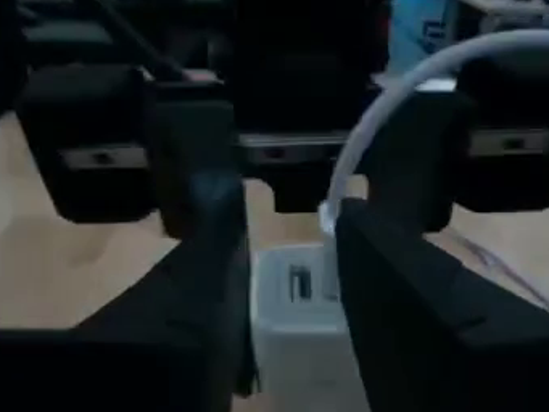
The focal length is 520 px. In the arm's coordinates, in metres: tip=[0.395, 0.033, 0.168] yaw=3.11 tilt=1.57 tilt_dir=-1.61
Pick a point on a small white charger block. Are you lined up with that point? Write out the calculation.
Small white charger block: pixel (314, 388)
Spot straight below the gripper: (283, 297)
Error right in the image ≈ 0.007 m
Error up in the image ≈ -0.009 m
Image right, in the arm's axes = (cos(yaw), sin(yaw)) = (cos(3.11), sin(3.11)) = (-1.000, 0.032)
Image up, in the arm's axes = (-sin(yaw), cos(yaw)) = (-0.032, -1.000)
Move = error right × image right + error up × image up = 0.007 × (-1.000, 0.032) + (-0.009) × (-0.032, -1.000) = (-0.007, 0.009) m
Goal = tip + move = (0.395, 0.033) + (-0.007, 0.009) = (0.388, 0.042) m
Length of the move = √((-0.007)² + 0.009²) = 0.011 m
Lined up (within 0.02 m)? 0.011 < 0.02, so yes
